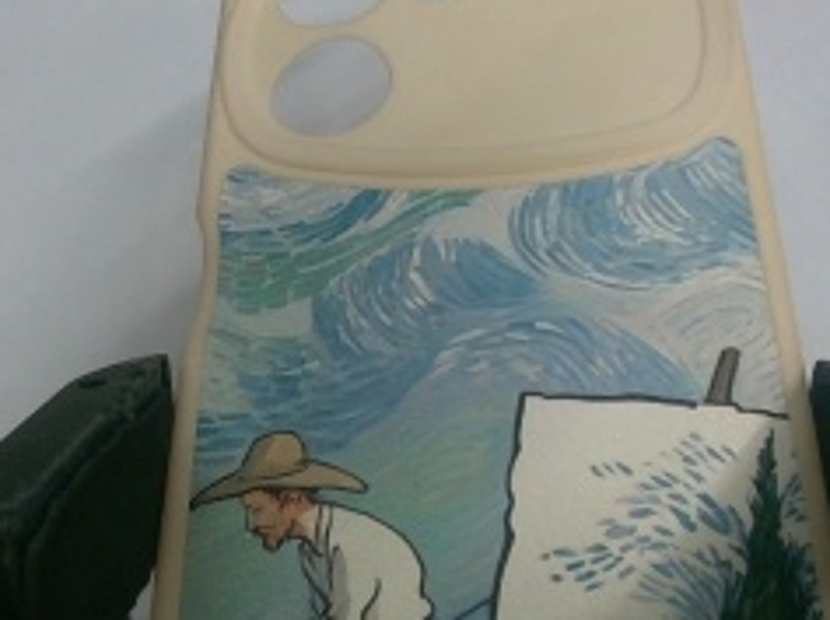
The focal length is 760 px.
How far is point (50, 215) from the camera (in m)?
0.17
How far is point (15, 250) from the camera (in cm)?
17.2
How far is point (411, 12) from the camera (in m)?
0.11
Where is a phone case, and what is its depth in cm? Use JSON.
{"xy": [499, 569], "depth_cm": 7.7}
